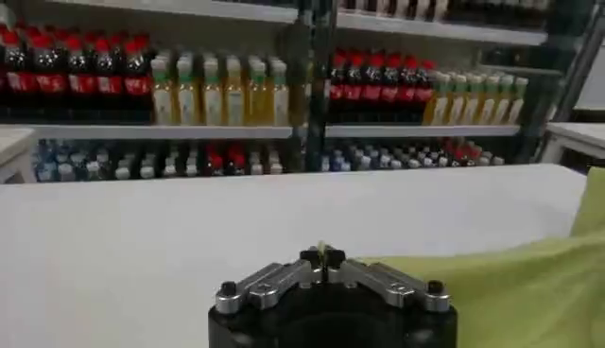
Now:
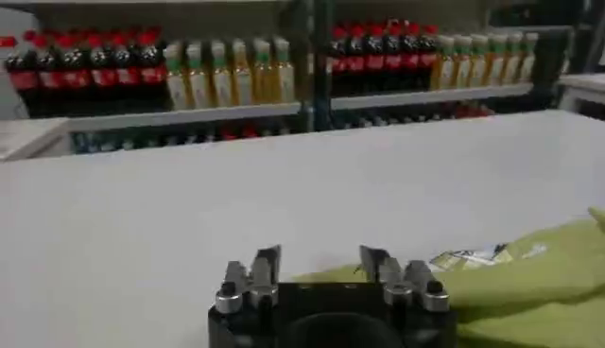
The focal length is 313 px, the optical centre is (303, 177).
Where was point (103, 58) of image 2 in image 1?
[83, 62]
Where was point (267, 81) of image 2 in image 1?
[259, 103]
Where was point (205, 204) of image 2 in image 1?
[192, 265]
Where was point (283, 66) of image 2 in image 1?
[278, 89]
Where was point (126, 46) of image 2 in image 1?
[109, 52]
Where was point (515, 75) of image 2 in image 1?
[504, 116]
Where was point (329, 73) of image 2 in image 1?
[325, 99]
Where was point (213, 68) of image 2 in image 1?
[203, 84]
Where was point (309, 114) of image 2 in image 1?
[301, 141]
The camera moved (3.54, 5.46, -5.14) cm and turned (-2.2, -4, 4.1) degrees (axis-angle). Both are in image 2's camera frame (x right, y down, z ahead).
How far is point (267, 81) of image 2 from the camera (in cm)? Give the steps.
In image 1: (259, 103)
Lens distortion: small
Corrected for the turn = (259, 103) rotated by (2.2, 4, -4.1) degrees = (275, 93)
Parallax in y = 93 - 81 = 12 px
Pixels from centre = 93 - 177 = -84 px
Depth = (focal length * move down - pixels from centre * move ahead) / parallax = (313 * 5.46 - (-84) * (-5.14)) / 12 = (1708.98 - 431.76) / 12 = 1277.22 / 12 = 106.4 cm
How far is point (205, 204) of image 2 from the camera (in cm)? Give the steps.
In image 1: (192, 265)
Lens distortion: small
Corrected for the turn = (192, 265) rotated by (2.2, 4, -4.1) degrees = (223, 257)
Parallax in y = 257 - 204 = 53 px
Pixels from centre = 257 - 177 = 80 px
Depth = (focal length * move down - pixels from centre * move ahead) / parallax = (313 * 5.46 - 80 * (-5.14)) / 53 = (1708.98 - (-411.2)) / 53 = 2120.18 / 53 = 40.0 cm
